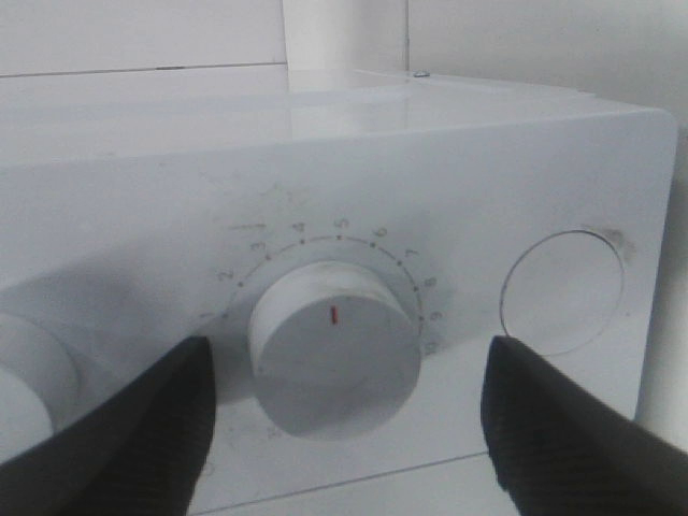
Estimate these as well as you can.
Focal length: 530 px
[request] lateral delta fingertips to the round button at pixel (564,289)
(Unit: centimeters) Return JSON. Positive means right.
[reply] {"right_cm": 5.8}
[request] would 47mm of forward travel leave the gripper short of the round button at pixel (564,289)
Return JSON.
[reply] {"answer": false}
